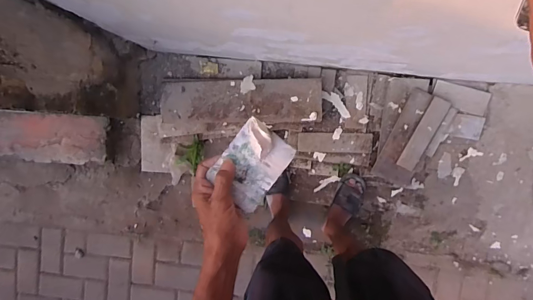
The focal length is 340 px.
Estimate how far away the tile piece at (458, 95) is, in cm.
123.6
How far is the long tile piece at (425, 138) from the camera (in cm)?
128.2
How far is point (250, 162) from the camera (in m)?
0.448
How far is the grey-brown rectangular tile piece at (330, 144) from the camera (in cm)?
132.1
